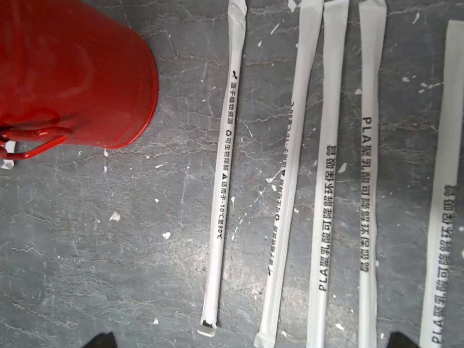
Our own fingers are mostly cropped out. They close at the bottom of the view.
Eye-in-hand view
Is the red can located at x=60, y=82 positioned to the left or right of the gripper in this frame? Left!
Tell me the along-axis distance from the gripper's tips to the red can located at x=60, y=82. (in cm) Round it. Around 9cm forward.
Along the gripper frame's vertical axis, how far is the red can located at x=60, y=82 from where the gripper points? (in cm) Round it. Move the gripper 7cm up.
